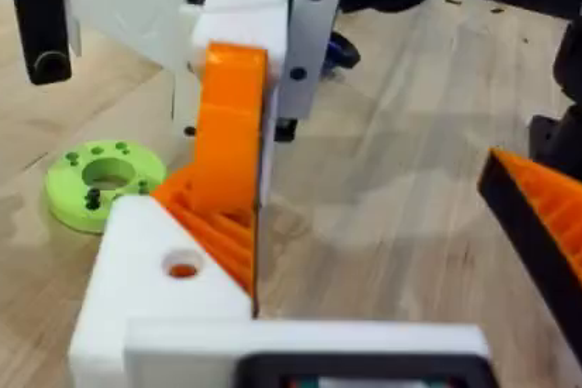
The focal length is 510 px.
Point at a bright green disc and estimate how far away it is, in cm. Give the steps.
Position in the image: (107, 170)
Edges: (55, 215), (139, 146)
Apparent span = sqrt((139 - 55)^2 + (215 - 146)^2) = 109 px
True span: about 8.5 cm
Depth = focal length * true span / apparent span = 510 * 8.5 / 109 = 39.8 cm
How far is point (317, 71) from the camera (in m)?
0.231
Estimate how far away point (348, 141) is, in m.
0.496
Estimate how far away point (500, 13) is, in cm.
84.9
